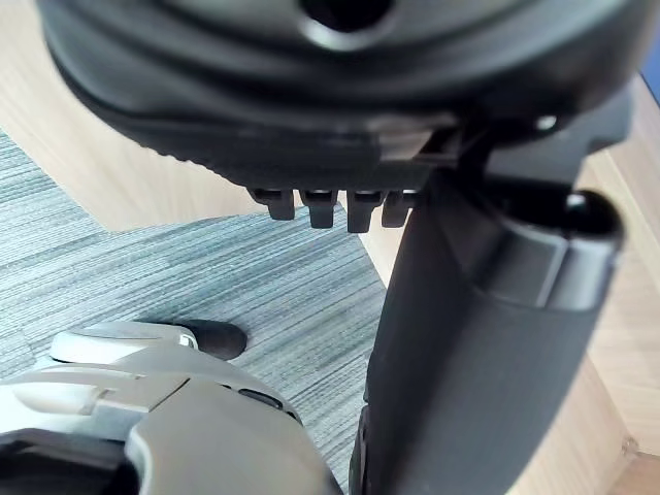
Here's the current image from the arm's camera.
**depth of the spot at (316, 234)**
0.646 m

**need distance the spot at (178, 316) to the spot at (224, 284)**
0.091 m

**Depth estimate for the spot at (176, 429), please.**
0.092 m

